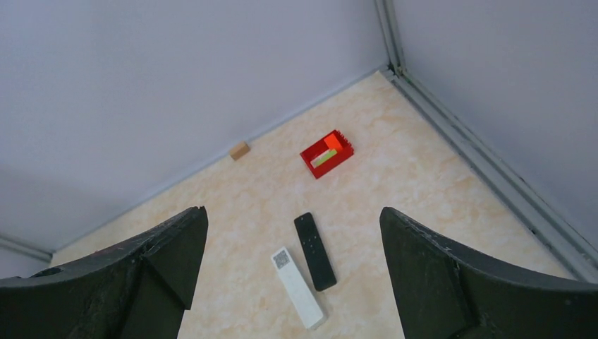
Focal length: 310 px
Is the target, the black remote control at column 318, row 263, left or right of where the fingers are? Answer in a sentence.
In this image, the black remote control at column 318, row 263 sits on the gripper's right.
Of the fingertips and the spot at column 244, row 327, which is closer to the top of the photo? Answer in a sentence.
The fingertips are nearer the top of the photo than the spot at column 244, row 327.
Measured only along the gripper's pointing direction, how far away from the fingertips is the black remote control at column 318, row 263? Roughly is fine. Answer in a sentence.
The along-axis distance from the fingertips to the black remote control at column 318, row 263 works out to 139 mm.
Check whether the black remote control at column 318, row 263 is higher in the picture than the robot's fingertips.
No.
